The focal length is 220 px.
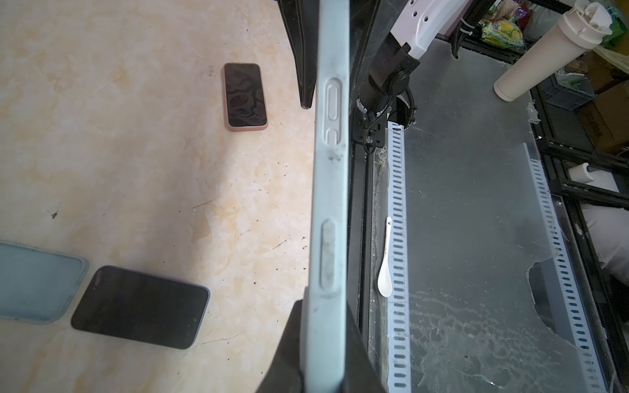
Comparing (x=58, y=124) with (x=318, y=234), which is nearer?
(x=318, y=234)

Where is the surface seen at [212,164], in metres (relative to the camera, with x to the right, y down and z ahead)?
(-0.181, -0.036, 0.378)

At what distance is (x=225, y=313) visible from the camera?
1.017ft

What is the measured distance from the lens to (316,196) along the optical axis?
0.063 m

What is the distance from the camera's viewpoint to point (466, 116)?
543 mm

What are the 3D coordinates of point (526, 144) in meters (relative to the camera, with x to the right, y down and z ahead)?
(0.525, -0.099, 0.552)

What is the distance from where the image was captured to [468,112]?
1.800ft

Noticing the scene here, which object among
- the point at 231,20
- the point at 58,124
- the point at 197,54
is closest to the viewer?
the point at 58,124

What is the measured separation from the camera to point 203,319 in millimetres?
303

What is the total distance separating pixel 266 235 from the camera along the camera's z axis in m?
0.356

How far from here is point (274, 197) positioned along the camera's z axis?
1.247 ft

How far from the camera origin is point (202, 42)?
18.30 inches

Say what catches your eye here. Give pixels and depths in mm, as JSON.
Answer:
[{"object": "pink case", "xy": [246, 128], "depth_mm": 407}, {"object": "bare black phone", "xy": [139, 306], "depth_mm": 287}]

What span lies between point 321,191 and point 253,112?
39.9cm

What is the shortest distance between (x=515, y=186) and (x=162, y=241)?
27.63 inches

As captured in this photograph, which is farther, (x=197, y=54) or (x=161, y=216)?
(x=197, y=54)

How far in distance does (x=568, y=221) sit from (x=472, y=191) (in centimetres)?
24.3

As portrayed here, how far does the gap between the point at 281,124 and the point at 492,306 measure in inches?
19.38
